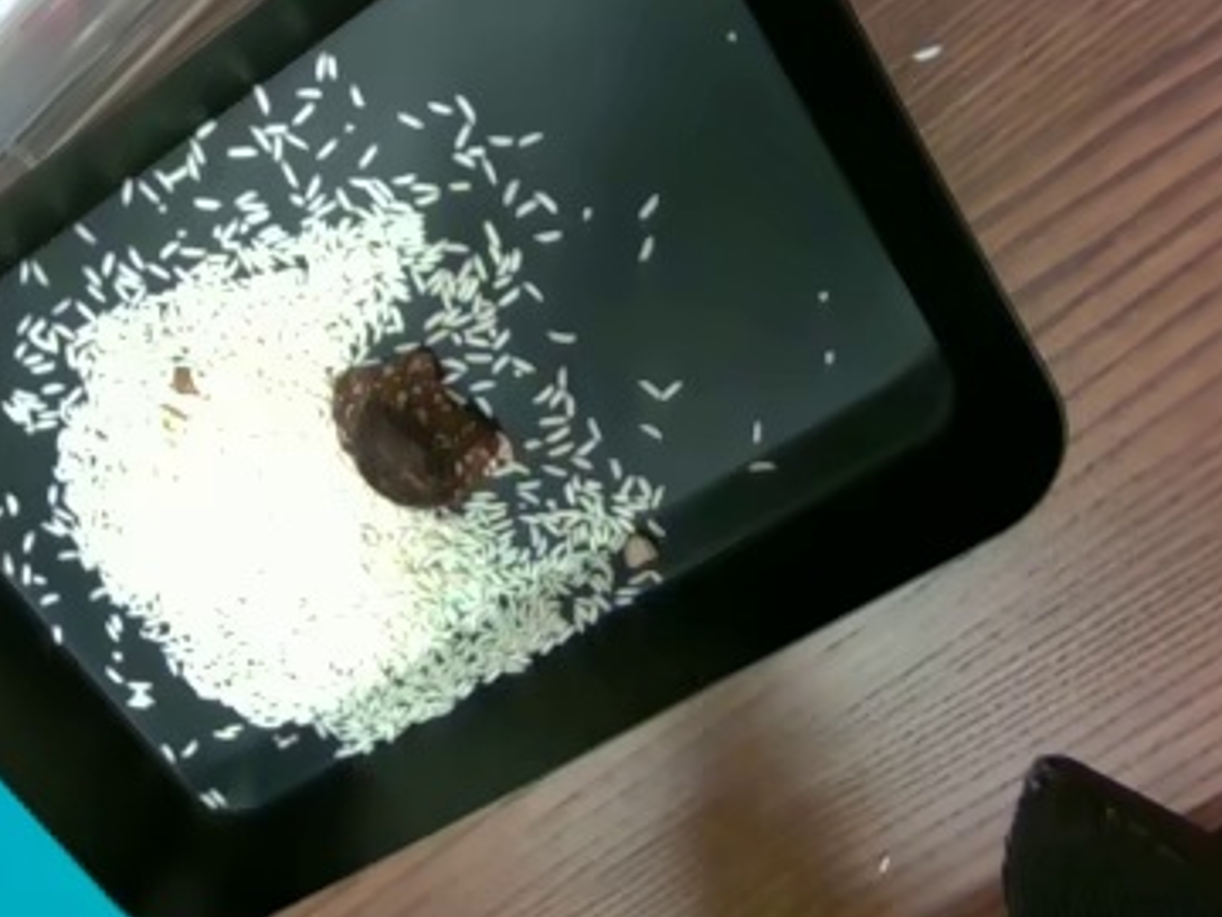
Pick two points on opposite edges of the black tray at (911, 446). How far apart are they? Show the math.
True size ~ 19.6 cm
Opposite edges: (193, 58), (572, 757)
Apparent size = sqrt((572 - 193)**2 + (757 - 58)**2) = 795 px
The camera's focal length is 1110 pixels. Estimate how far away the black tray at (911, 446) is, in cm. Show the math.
Depth = focal length * true size / apparent size = 1110 * 19.6 / 795 = 27.4 cm
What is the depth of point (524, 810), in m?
0.331
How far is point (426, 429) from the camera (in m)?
0.271
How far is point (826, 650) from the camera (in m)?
0.309
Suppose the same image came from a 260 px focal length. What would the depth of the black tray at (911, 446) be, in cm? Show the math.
Depth = focal length * true size / apparent size = 260 * 19.6 / 795 = 6.4 cm
